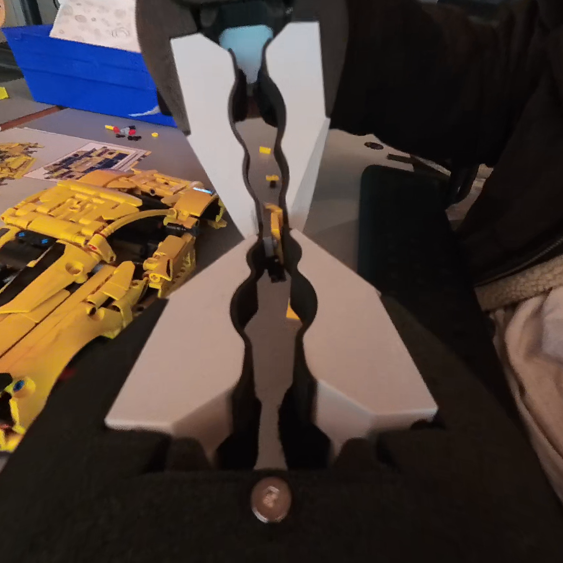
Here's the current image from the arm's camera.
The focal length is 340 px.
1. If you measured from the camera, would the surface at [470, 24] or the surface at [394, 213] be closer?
the surface at [470, 24]
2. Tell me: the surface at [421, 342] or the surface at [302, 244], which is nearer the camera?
the surface at [421, 342]
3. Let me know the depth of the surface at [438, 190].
43.2 centimeters
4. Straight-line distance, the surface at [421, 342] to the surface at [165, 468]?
6.1 centimeters
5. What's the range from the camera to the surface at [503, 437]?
6.4 centimeters
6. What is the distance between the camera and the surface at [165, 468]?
6.2 centimeters
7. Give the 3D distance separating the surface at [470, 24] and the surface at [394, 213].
17.5 centimeters
